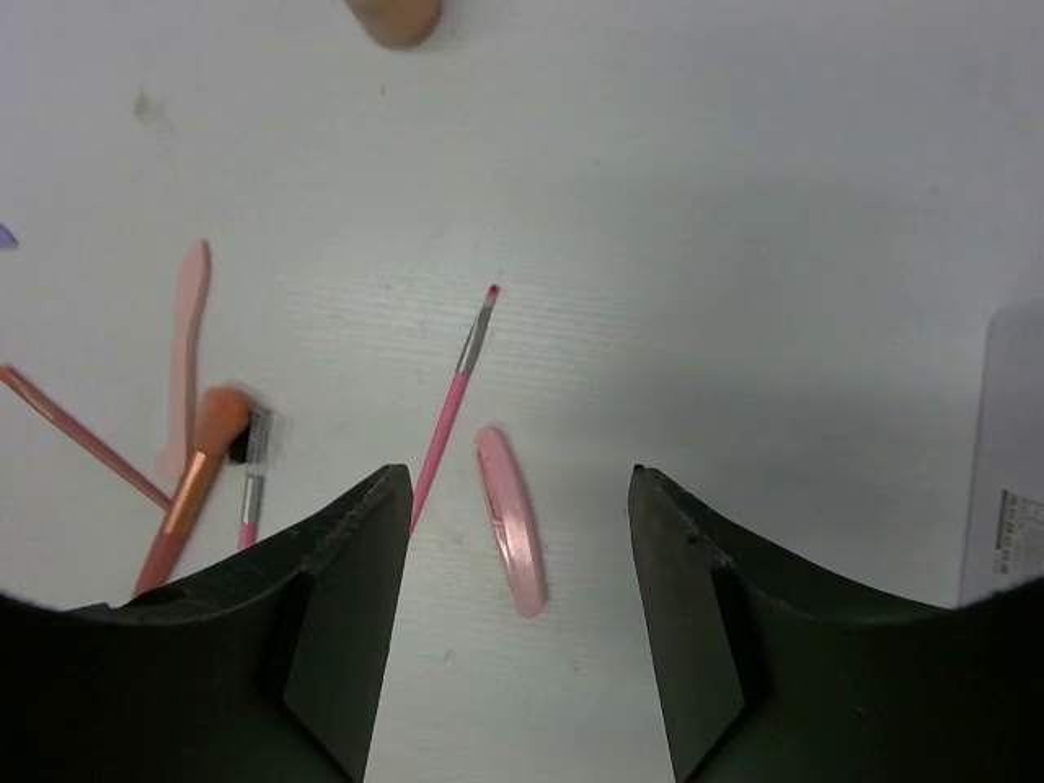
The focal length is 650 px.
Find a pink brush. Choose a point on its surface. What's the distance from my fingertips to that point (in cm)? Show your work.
Where the fingertips would meet: at (516, 479), depth ~ 14.9 cm
Pink brush: at (193, 278), depth ~ 28.0 cm
Forward = object depth - fingertip depth = 28.0 - 14.9 = 13.1 cm
Right of the fingertips ~ -14.2 cm
Down from the fingertips ~ -6.9 cm
Total distance = sqrt(forward**2 + right**2 + down**2) = sqrt(13.1**2 + (-14.2)**2 + (-6.9)**2) = 20.5 cm
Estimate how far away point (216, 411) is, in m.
0.270
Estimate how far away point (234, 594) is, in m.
0.075
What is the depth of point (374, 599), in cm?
11.6
